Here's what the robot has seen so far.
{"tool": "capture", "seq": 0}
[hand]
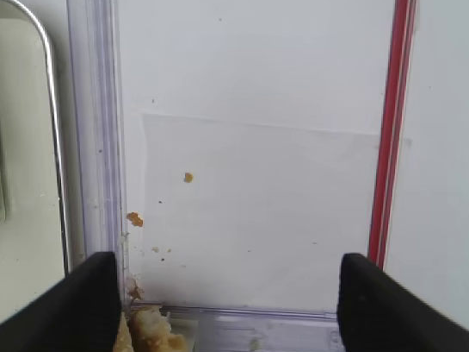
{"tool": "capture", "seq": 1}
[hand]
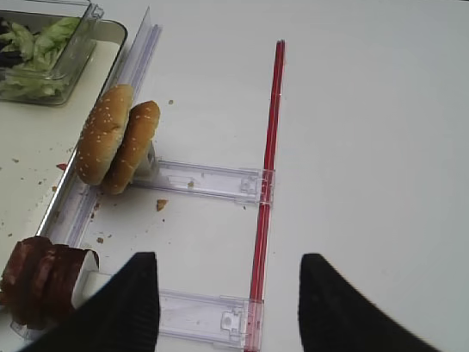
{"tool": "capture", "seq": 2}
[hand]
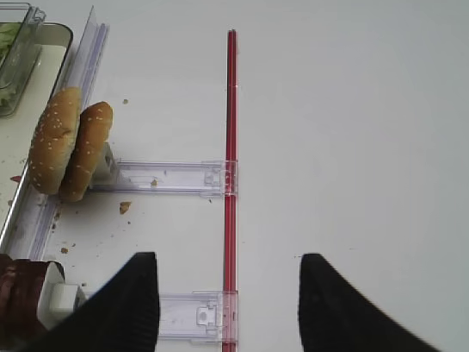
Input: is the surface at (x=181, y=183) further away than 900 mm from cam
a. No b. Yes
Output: a
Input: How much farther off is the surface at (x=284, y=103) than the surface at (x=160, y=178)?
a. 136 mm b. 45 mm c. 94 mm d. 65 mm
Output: d
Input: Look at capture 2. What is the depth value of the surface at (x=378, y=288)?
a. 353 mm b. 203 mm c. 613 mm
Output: a
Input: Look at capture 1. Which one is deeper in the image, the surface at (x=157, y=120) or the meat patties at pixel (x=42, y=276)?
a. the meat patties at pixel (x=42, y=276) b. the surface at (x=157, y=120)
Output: b
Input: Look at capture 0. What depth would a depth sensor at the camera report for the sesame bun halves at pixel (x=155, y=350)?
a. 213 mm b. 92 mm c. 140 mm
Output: a
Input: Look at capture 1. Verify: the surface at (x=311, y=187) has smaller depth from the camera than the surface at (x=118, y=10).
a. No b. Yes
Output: b
